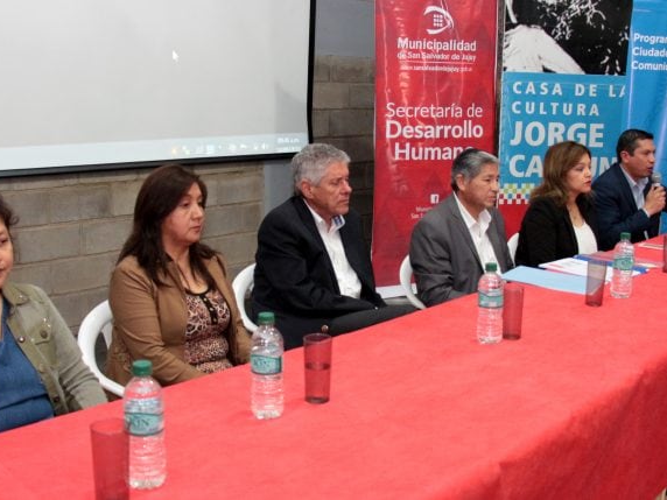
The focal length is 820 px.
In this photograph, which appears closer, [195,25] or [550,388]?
[550,388]

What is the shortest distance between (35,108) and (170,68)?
73 centimetres

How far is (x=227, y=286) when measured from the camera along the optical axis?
101 inches

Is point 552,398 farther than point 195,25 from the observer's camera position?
No

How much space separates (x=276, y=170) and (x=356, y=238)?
140 centimetres

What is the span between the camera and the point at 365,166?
16.5ft

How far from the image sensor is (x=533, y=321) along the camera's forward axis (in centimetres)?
242

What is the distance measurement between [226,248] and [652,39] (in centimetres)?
307

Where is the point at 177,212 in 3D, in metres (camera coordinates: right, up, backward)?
(-0.46, 0.11, -2.43)

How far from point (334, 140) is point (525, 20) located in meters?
1.29

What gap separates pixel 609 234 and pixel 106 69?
2.47 metres

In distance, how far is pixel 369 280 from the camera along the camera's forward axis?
3189 mm

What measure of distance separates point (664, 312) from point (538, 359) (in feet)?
2.13

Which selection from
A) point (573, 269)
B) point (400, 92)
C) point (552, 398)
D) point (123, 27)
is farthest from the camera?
point (400, 92)

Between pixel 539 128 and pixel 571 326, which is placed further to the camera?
pixel 539 128

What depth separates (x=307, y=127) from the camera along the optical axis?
14.8 feet

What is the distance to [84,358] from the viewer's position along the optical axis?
2.24 m

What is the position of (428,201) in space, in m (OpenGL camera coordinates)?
(0.54, 0.28, -4.66)

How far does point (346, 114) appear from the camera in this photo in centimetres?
487

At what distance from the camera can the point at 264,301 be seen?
3.03 meters

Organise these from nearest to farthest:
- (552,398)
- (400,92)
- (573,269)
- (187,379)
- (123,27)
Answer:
(552,398)
(187,379)
(573,269)
(123,27)
(400,92)

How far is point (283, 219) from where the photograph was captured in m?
2.96

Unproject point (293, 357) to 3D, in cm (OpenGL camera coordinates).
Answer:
(-10, -26, -202)
